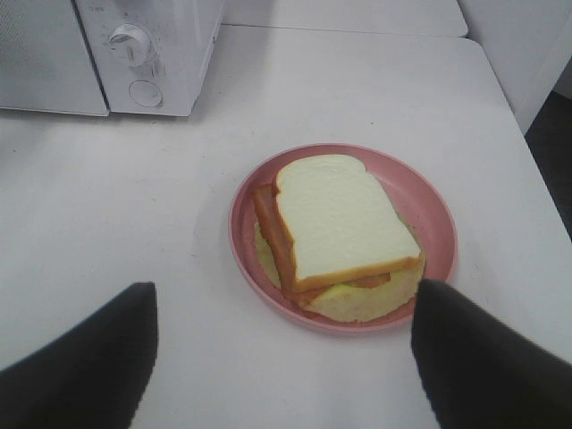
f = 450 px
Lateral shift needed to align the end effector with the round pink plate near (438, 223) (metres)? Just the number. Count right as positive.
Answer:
+0.151
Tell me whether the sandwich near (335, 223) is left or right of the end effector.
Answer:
right
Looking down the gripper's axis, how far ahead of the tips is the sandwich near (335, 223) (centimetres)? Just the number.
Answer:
24.5
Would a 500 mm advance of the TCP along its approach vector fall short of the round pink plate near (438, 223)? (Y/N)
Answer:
N
